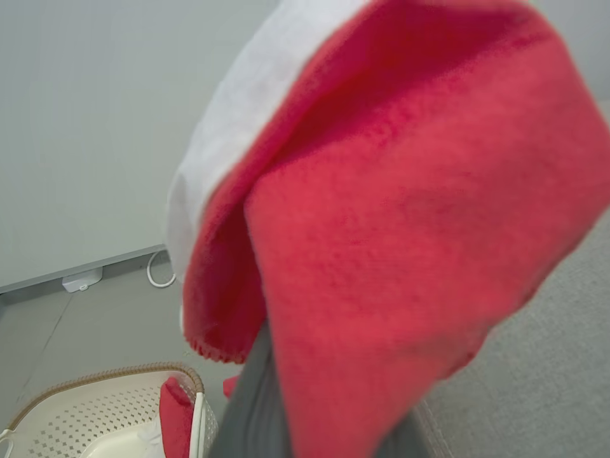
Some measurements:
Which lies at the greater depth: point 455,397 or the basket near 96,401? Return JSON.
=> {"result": "basket near 96,401"}
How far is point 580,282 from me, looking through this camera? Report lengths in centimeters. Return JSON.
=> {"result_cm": 21.9}
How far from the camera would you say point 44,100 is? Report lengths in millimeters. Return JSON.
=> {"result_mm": 589}
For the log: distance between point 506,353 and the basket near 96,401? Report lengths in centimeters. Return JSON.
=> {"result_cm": 58.5}
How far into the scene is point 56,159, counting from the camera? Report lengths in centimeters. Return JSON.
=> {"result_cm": 65.7}
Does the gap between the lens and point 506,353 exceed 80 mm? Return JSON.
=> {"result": true}
